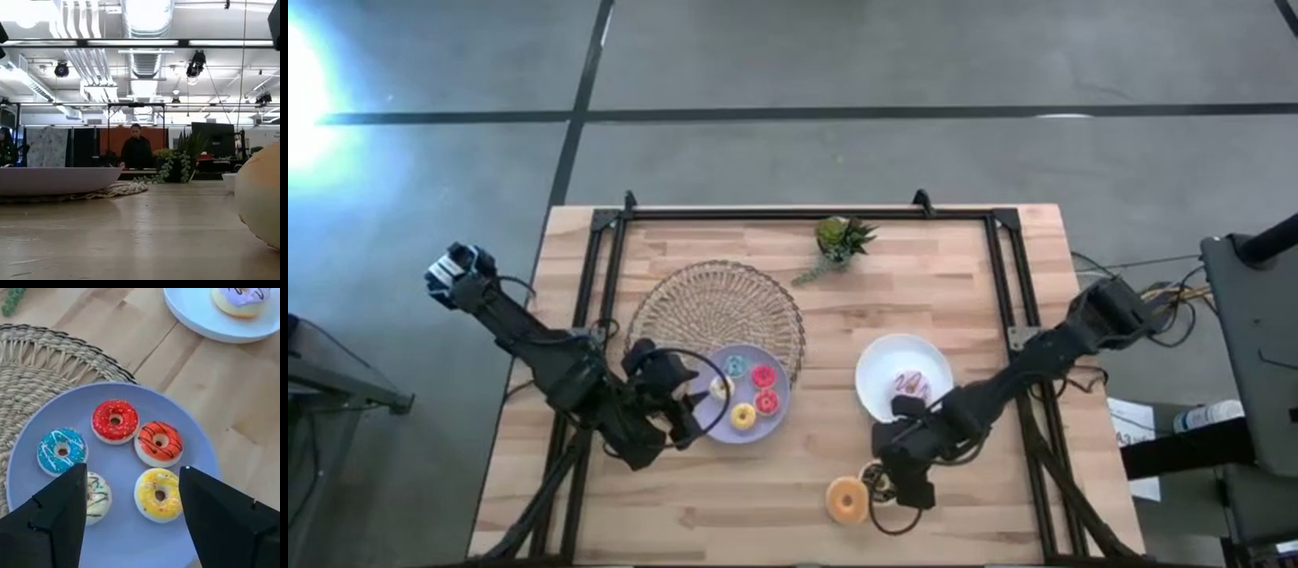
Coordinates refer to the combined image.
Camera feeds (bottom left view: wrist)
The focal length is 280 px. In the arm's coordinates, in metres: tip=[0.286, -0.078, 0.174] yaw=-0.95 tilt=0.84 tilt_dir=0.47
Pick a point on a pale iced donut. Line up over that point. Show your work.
Pale iced donut: pixel (246, 288)
Going straight down, the gripper lands at: (94, 533)
Gap right in the picture: about 0.208 m
Gap up in the picture: about 0.332 m
Picture right, in the arm's axes = (cos(yaw), sin(yaw)) = (cos(-0.95), sin(-0.95)) = (0.582, -0.813)
Picture up, in the arm's axes = (-sin(yaw), cos(yaw)) = (0.813, 0.582)
Move = gap right * picture right + gap up * picture up = 0.208 * (0.582, -0.813) + 0.332 * (0.813, 0.582) = (0.391, 0.024) m
Target = tip + move = (0.286, -0.078) + (0.391, 0.024) = (0.677, -0.054) m
Length of the move = sqrt(0.391^2 + 0.024^2) = 0.392 m
Lined up already (within 0.02 m)? 0.392 >= 0.02, so no
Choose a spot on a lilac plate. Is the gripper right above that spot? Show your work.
Lilac plate: pixel (28, 464)
Going straight down, the gripper lands at: (94, 533)
Gap right in the picture: about -0.066 m
Gap up in the picture: about 0.061 m
Picture right, in the arm's axes = (cos(yaw), sin(yaw)) = (cos(-0.95), sin(-0.95)) = (0.582, -0.813)
Picture up, in the arm's axes = (-sin(yaw), cos(yaw)) = (0.813, 0.582)
Move = gap right * picture right + gap up * picture up = -0.066 * (0.582, -0.813) + 0.061 * (0.813, 0.582) = (0.011, 0.089) m
Target = tip + move = (0.286, -0.078) + (0.011, 0.089) = (0.297, 0.011) m
Length of the move = sqrt(0.011^2 + 0.089^2) = 0.090 m
Lined up (within 0.02 m)? 0.090 >= 0.02, so no
